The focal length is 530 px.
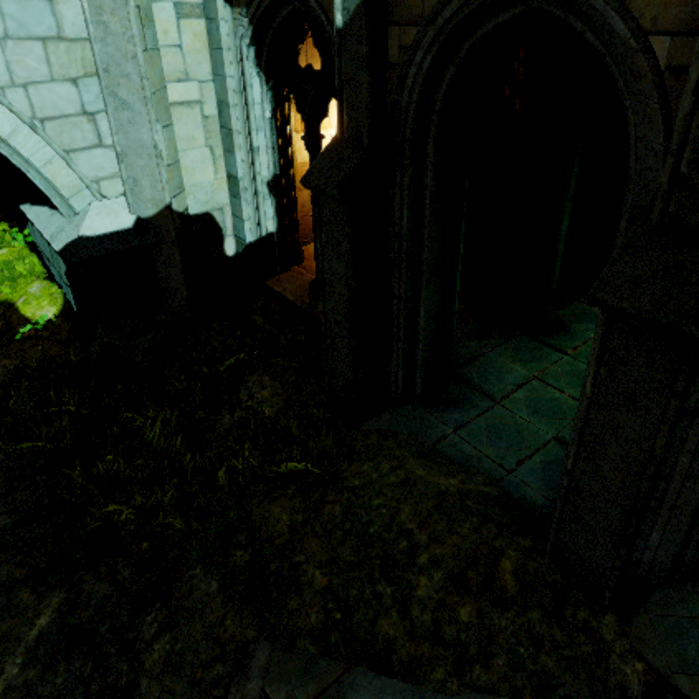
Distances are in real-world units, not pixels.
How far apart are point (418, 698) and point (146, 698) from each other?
217 centimetres

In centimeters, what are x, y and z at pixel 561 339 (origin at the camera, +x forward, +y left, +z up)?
(775, -320, 19)

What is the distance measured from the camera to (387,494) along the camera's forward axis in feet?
17.6

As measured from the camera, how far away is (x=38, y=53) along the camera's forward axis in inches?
238

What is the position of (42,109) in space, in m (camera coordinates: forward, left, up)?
(6.33, 3.65, 2.91)

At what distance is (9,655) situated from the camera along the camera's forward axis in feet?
16.2

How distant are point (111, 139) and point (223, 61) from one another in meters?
1.79

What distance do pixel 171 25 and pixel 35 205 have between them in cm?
347

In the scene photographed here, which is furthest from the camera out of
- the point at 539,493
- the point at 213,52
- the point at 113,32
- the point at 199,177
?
the point at 199,177

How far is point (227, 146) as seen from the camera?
7.47m

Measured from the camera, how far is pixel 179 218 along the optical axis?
294 inches

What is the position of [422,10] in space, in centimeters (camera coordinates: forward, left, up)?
(412, -62, 285)

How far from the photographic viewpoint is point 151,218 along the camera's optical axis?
720 centimetres

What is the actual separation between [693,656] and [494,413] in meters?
2.97

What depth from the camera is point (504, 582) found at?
4560mm

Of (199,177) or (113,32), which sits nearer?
(113,32)

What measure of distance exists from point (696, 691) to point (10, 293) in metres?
9.71

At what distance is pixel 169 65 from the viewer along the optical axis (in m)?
6.67

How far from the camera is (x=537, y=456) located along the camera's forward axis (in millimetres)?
5924

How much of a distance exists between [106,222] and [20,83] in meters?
1.78

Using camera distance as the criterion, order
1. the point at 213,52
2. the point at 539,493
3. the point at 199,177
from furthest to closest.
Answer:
the point at 199,177, the point at 213,52, the point at 539,493
